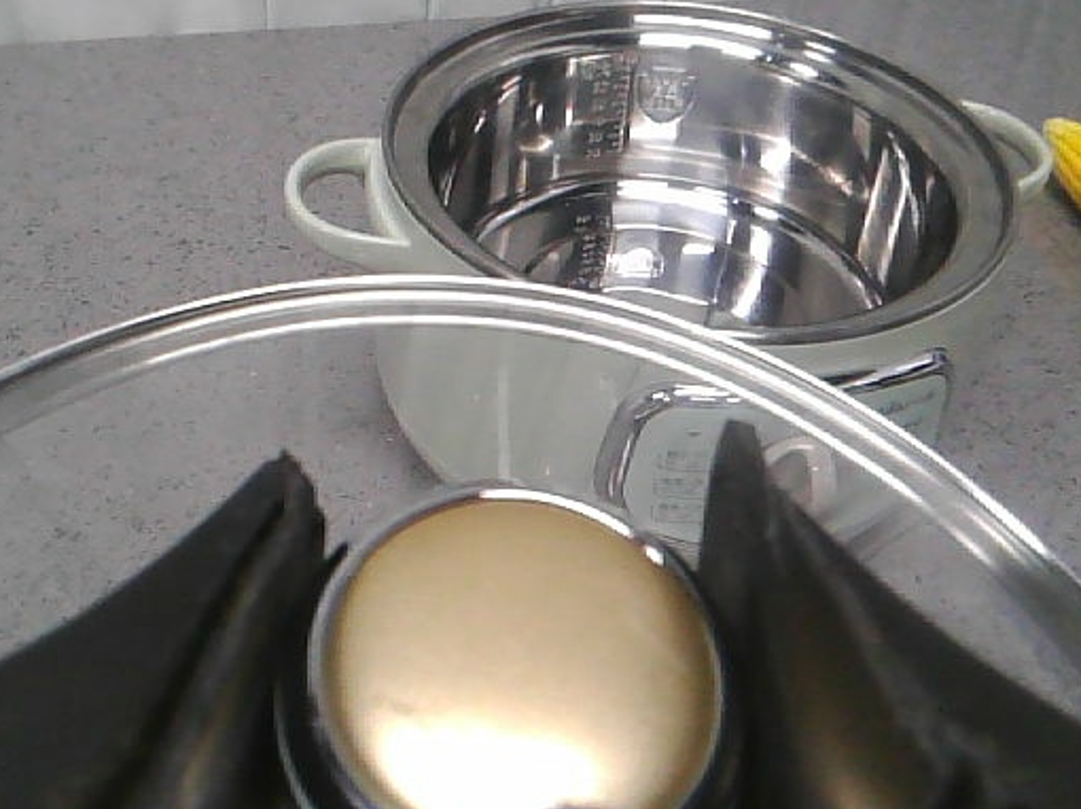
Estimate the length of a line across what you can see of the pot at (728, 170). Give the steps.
Real size ≈ 22.6 cm
Edges: (400, 90), (995, 274)
Apparent size = sqrt((995 - 400)^2 + (274 - 90)^2) = 623 px
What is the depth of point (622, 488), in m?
0.26
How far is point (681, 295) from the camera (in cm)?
49.5
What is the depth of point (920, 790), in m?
0.07
